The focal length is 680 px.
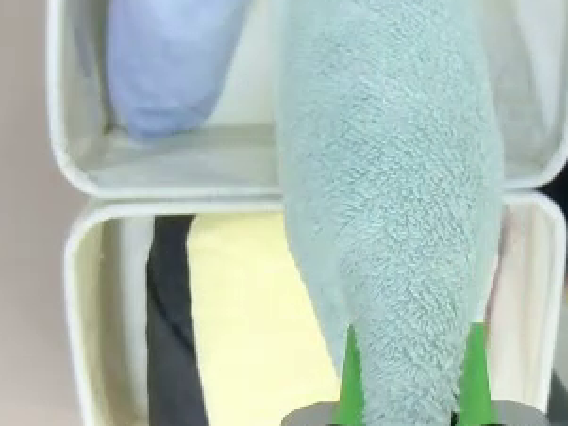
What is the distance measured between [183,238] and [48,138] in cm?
12.8

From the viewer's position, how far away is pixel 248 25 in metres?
0.45

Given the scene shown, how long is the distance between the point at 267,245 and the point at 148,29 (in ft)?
0.45

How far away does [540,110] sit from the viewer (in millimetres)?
387

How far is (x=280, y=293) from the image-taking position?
0.36 metres

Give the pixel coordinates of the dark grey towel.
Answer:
[174,357]

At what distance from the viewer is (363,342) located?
129 millimetres

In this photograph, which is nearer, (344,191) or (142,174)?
(344,191)

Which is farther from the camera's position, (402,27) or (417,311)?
(402,27)

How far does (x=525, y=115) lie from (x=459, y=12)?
0.26 meters

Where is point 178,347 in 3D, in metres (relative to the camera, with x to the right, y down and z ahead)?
(-0.070, 0.087, 0.435)

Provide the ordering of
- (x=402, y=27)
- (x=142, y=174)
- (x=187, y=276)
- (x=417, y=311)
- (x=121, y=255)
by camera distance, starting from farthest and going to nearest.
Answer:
(x=121, y=255)
(x=187, y=276)
(x=142, y=174)
(x=402, y=27)
(x=417, y=311)

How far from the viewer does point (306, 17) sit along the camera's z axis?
0.18m

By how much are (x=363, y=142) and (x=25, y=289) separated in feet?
1.32

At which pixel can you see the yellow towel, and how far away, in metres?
[259,347], 0.376 metres

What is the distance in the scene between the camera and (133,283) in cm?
47.0

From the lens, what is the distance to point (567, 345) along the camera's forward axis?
5.362 ft

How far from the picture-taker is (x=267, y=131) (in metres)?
0.45

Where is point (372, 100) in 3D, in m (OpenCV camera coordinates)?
(0.020, -0.026, 0.154)
